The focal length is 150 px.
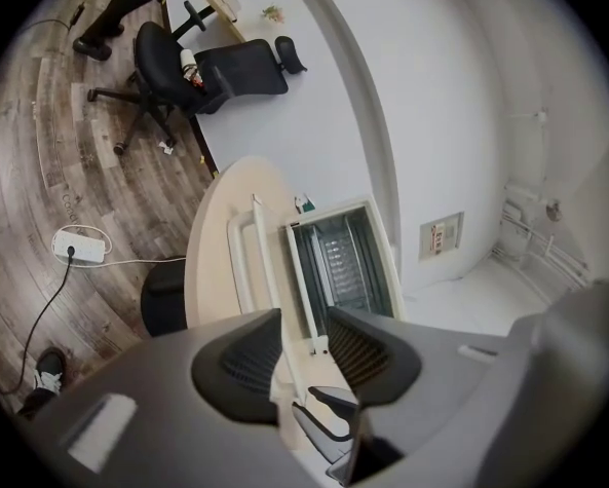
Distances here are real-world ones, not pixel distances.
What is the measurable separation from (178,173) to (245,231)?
3.460 feet

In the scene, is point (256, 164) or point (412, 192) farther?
point (412, 192)

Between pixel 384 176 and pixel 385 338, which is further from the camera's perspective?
pixel 384 176

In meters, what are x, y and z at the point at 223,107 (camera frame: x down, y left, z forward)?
(-1.045, 0.623, 0.854)

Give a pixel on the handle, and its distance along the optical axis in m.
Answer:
[240, 250], 0.208 m

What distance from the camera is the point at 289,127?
951 millimetres

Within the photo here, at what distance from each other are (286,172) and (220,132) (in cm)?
63.6

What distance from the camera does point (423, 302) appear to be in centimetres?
142.5

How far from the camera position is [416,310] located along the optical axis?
1.390 metres

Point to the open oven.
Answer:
(345,257)

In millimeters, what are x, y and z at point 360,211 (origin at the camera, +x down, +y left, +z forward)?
(-87, -152, 397)

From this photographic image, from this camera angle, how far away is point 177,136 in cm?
79.0

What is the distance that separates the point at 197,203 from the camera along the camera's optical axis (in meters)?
0.939

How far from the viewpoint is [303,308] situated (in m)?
0.421

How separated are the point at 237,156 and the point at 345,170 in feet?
2.813

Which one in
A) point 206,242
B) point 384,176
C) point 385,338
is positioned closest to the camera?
point 385,338

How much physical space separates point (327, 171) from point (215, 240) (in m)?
1.123

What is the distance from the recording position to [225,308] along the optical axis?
16.9 centimetres

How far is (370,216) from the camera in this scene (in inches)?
14.84
